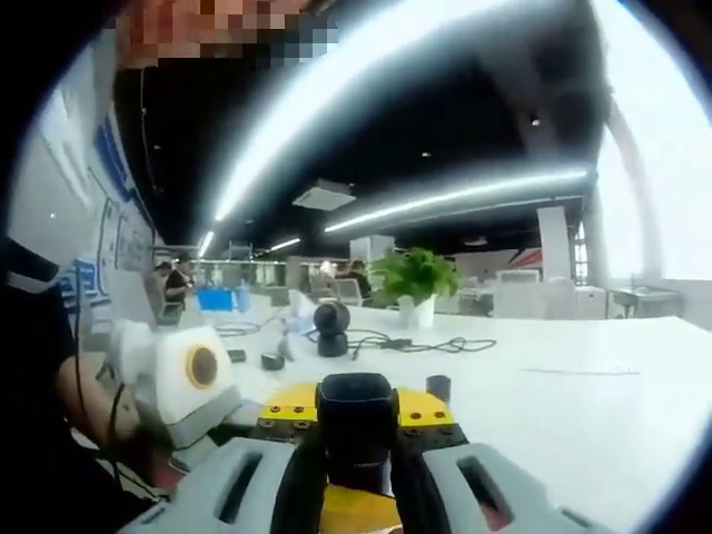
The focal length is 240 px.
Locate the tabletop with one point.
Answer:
(557, 412)

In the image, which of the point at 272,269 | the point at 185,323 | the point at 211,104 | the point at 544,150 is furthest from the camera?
the point at 272,269

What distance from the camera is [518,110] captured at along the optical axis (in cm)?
162.1

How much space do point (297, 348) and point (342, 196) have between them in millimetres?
3566

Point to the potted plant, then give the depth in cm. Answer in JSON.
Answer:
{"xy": [416, 278], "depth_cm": 83.3}

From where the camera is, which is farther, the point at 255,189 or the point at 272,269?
the point at 272,269

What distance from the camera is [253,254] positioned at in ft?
16.23

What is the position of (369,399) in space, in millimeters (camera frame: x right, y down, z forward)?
(1, 49, 82)

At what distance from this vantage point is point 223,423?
116 millimetres

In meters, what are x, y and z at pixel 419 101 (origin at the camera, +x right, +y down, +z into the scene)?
(0.517, -1.686, 1.813)

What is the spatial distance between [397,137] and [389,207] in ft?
6.25

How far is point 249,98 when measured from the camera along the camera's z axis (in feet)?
5.14

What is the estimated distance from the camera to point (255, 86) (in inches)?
56.29

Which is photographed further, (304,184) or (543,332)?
(304,184)

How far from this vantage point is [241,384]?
0.36 meters

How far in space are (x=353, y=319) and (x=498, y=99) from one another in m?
2.40

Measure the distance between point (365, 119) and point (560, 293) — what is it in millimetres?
2353

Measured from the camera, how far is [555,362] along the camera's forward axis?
0.36 m

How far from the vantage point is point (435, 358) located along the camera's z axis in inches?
20.33

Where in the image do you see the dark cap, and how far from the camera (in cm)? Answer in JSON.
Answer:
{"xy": [356, 428], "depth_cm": 8.2}
